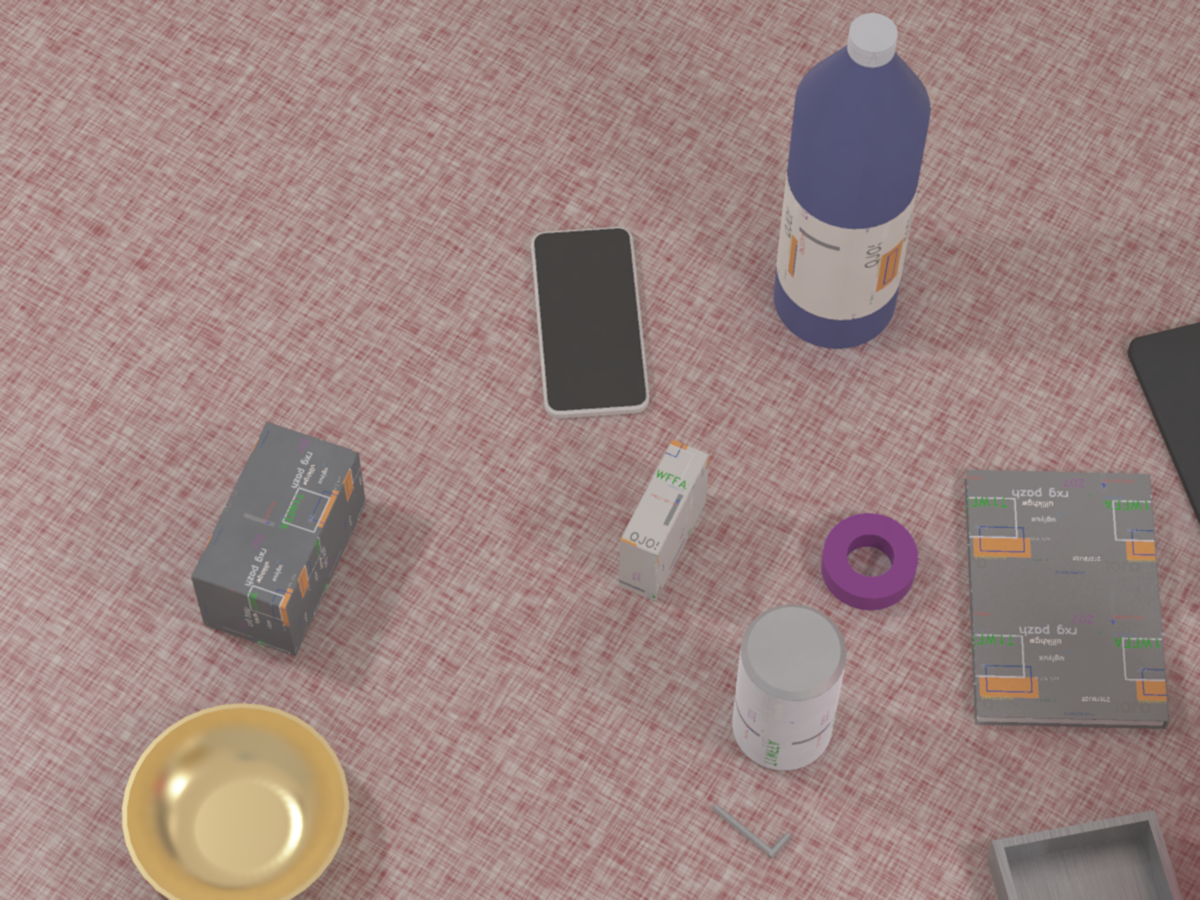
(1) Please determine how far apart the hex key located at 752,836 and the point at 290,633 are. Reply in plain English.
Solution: Close to 0.33 m.
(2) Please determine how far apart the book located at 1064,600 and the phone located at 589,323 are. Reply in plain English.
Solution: Close to 0.39 m.
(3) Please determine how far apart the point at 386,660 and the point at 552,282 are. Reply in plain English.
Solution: Close to 0.31 m.
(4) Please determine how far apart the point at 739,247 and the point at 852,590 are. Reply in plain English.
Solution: Close to 0.29 m.
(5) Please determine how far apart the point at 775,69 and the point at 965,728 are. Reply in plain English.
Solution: Close to 0.55 m.
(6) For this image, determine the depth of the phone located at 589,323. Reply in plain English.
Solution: I'd say 2.04 m.
